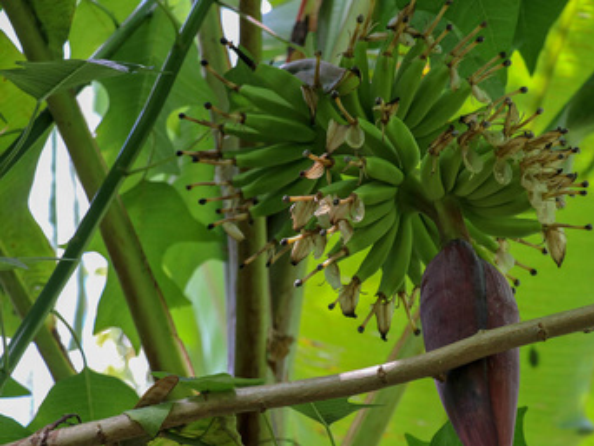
* **grip width for the green banana located at 264,155:** 0.02 meters
* **true distance the green banana located at 264,155 to the background leaf located at 329,410:** 0.30 meters
* **measured depth of the green banana located at 264,155:** 1.38 meters
